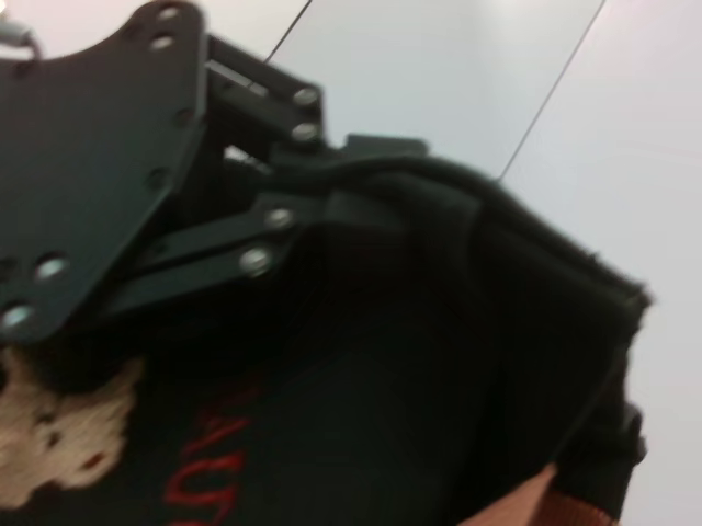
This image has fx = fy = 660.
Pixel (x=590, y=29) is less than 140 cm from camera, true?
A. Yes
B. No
A. Yes
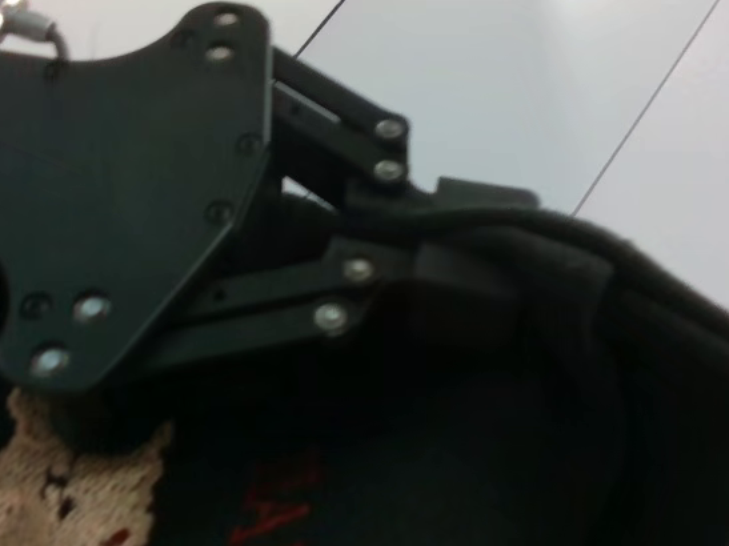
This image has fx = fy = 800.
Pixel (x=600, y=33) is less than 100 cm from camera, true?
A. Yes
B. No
A. Yes
